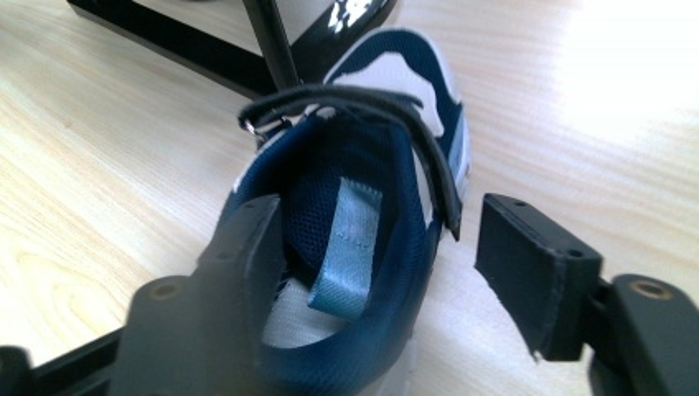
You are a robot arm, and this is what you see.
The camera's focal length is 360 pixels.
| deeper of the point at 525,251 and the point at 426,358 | point at 426,358 |
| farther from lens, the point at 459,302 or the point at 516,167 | point at 516,167 |
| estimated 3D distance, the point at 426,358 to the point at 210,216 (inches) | 5.6 |
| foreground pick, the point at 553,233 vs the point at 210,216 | point at 553,233 |
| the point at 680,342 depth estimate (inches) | 2.1 |
